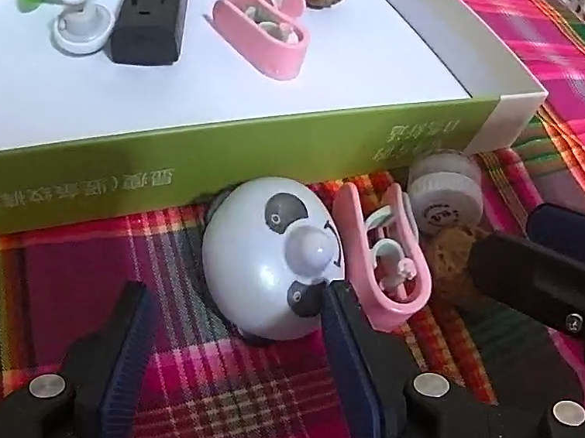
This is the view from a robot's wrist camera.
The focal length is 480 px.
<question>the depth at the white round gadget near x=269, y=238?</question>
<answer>5 in.</answer>
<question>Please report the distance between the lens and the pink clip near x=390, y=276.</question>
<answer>5 in.</answer>
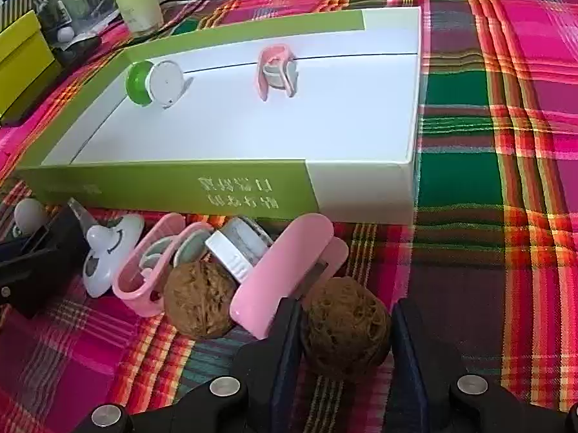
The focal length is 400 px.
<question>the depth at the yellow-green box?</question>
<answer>16 in.</answer>
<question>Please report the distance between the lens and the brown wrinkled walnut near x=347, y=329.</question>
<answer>4 in.</answer>
